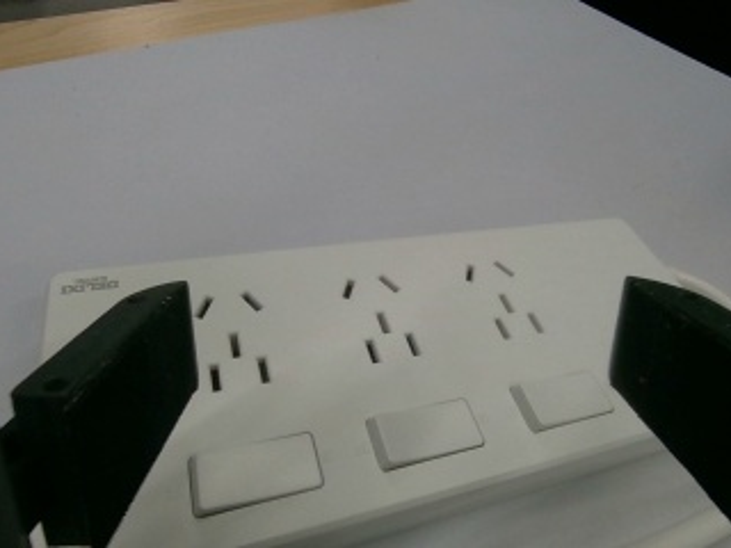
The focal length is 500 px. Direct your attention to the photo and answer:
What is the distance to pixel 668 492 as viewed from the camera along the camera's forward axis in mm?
158

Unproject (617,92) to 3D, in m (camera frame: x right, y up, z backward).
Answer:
(0.177, 0.128, -0.351)

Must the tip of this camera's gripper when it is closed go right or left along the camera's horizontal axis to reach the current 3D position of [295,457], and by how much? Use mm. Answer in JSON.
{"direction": "left", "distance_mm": 23}

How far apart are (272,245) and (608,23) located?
414mm

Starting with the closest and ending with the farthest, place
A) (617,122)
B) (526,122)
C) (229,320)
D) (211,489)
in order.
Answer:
(211,489) < (229,320) < (526,122) < (617,122)

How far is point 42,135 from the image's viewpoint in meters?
0.214

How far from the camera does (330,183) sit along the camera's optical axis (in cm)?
22.8

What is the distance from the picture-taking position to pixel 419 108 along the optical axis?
28.6 centimetres

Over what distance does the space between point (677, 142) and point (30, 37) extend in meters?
0.410

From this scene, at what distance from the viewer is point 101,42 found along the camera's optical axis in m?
0.309

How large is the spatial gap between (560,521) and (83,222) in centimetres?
19.4

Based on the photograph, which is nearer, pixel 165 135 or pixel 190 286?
pixel 190 286

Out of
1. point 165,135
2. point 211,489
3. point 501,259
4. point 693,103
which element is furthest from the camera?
point 693,103

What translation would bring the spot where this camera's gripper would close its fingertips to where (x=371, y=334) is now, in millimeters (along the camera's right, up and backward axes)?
(-5, -10, -33)

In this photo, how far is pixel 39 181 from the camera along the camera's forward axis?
0.196 m

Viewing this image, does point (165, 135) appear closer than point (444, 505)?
No

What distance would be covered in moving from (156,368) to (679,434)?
8.6 centimetres

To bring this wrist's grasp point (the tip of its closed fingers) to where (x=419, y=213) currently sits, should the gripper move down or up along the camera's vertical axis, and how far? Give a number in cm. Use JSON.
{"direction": "up", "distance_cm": 3.5}

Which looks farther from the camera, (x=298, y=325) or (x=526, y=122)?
(x=526, y=122)

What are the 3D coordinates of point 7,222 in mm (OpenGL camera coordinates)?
(-133, 19, -180)

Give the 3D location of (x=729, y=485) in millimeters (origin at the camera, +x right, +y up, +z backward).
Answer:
(52, -30, -72)

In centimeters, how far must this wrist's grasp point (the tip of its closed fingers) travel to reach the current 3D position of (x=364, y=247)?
5.8

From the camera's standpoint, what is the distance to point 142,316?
0.078 metres

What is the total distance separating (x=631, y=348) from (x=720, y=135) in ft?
1.068

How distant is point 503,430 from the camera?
0.441ft

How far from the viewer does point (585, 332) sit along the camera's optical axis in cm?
16.3

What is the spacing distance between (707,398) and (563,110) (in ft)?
0.921
